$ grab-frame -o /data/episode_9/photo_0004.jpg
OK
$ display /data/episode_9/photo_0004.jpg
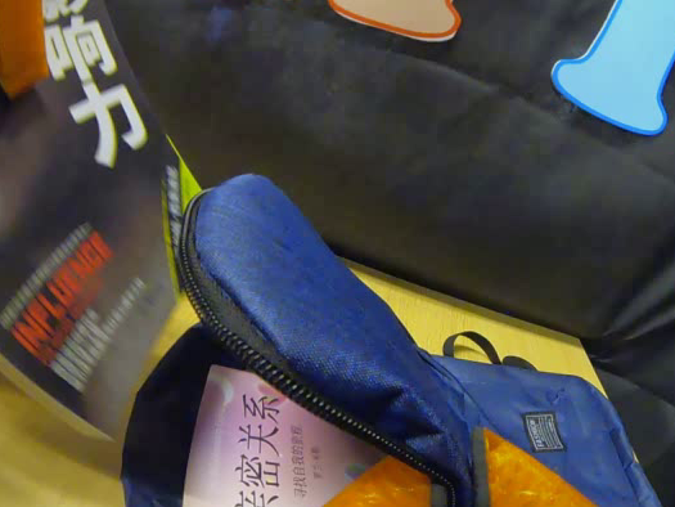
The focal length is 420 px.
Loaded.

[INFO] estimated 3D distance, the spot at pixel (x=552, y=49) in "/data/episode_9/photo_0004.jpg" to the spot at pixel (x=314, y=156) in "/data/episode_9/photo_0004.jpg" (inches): 12.4
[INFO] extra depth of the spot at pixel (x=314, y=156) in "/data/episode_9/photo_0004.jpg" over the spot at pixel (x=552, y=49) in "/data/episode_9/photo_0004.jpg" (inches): 5.5
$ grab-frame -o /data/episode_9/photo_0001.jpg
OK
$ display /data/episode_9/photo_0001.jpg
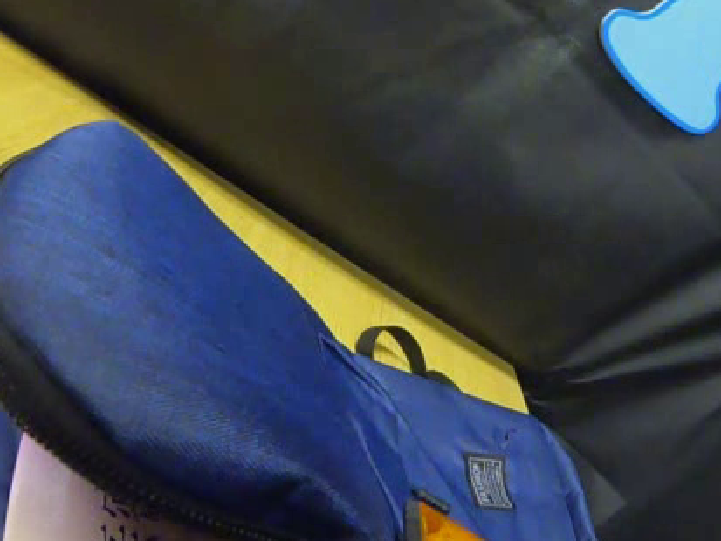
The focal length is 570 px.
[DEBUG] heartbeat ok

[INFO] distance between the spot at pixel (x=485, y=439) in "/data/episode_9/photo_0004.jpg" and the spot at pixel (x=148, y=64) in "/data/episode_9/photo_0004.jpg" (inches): 24.1
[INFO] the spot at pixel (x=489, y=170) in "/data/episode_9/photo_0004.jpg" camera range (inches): 17.6
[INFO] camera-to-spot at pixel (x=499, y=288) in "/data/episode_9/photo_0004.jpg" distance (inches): 20.5
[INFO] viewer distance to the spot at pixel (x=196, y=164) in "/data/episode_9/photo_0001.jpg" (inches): 20.0
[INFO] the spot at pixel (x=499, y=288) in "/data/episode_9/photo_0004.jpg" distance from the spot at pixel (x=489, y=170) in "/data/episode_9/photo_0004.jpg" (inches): 7.4
